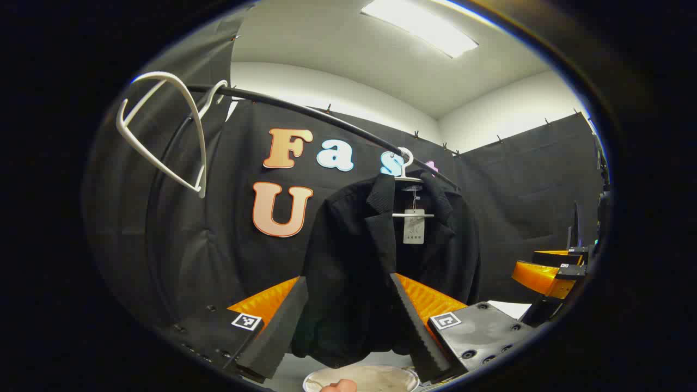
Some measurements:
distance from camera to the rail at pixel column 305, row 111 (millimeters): 275
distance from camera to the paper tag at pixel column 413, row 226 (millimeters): 377
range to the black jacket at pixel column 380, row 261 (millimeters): 304
